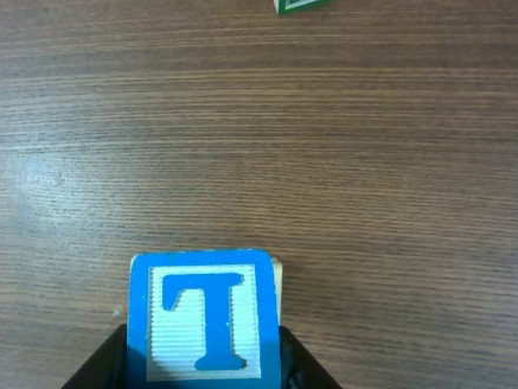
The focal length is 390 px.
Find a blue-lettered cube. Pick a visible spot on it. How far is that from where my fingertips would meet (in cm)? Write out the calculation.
Where the fingertips would meet: pixel (202, 344), depth ≈ 9.5 cm
Blue-lettered cube: pixel (203, 357), depth ≈ 7.9 cm
Forward = object depth - fingertip depth = 7.9 - 9.5 = -1.6 cm
Right of the fingertips ≈ 0.0 cm
Down from the fingertips ≈ -0.3 cm
Straight-line distance = sqrt(forward^2 + right^2 + down^2) = sqrt((-1.6)^2 + 0.0^2 + (-0.3)^2) = 1.6 cm
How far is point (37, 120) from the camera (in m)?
0.240
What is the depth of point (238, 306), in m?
0.082
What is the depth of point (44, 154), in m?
0.237
